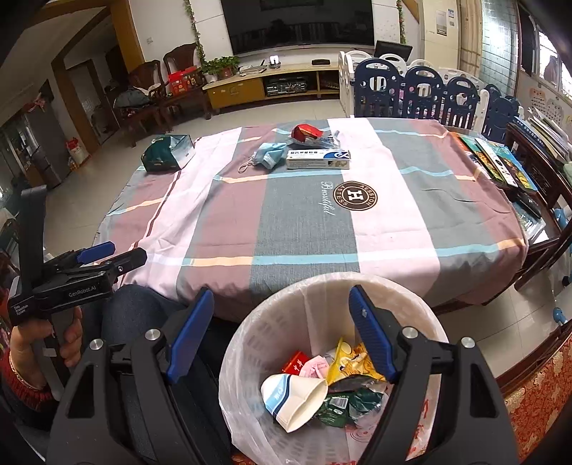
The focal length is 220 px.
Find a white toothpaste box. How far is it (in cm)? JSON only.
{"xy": [318, 159], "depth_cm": 44.1}
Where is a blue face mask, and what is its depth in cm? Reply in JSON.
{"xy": [268, 157], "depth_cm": 44.9}
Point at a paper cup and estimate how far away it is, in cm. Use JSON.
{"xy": [293, 397], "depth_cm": 24.3}
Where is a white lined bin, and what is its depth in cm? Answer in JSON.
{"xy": [250, 340], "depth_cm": 25.2}
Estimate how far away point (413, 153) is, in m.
0.452
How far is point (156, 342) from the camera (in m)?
0.070
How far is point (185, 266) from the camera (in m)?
0.334
